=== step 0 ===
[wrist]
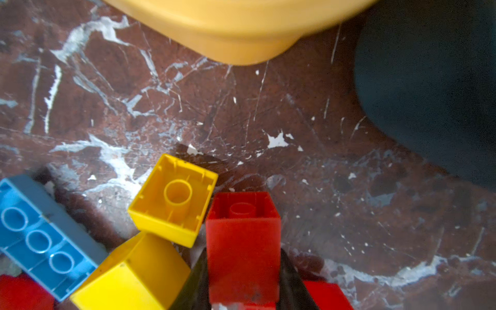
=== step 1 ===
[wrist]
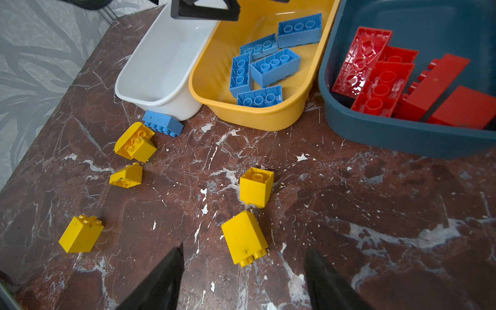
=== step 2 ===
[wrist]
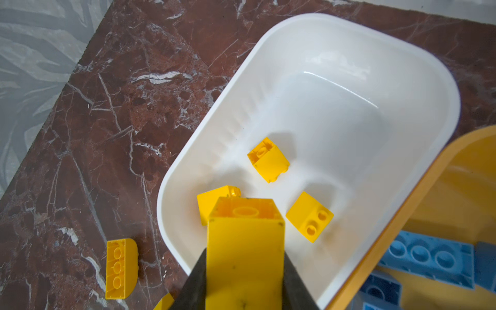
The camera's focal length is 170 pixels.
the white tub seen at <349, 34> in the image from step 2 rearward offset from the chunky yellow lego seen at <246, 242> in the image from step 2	8.2 cm
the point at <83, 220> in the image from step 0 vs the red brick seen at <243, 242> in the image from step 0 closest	the red brick seen at <243, 242> in the image from step 0
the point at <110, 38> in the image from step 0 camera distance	9.1 cm
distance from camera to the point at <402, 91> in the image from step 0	6.4 cm
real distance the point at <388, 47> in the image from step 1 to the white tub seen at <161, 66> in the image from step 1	38.2 cm
